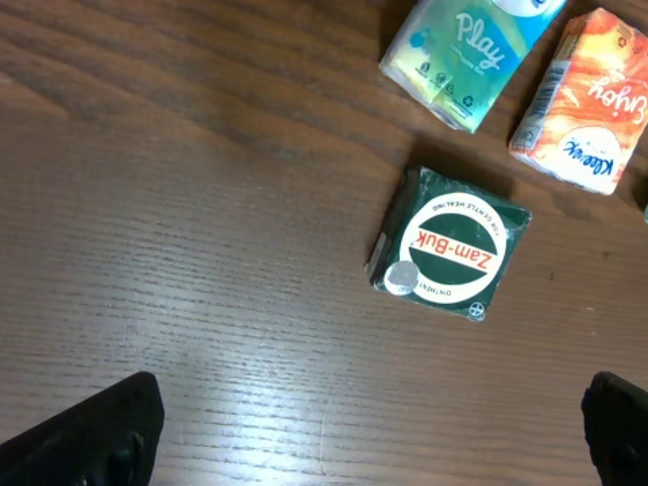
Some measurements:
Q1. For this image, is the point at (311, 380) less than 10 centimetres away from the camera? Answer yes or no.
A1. No.

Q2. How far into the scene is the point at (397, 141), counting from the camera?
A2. The camera is 21.5 centimetres from the point at (397, 141).

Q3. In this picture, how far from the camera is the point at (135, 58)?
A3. Approximately 19.3 centimetres.

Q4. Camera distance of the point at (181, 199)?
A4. 20.9 centimetres or so.

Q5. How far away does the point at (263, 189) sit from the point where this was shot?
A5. Around 21.3 centimetres.

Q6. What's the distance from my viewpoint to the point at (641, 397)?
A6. I'd say 7.5 centimetres.

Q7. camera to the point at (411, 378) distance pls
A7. That's 24.8 centimetres.

